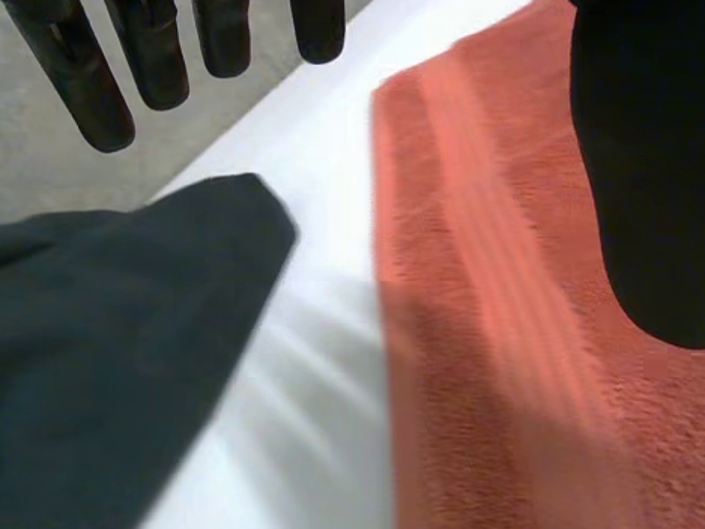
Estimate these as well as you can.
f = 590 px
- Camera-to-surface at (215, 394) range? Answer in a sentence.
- It's 280mm away.
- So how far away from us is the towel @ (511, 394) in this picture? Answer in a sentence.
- I'd say 201mm.
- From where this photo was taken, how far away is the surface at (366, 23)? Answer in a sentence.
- I'd estimate 667mm.
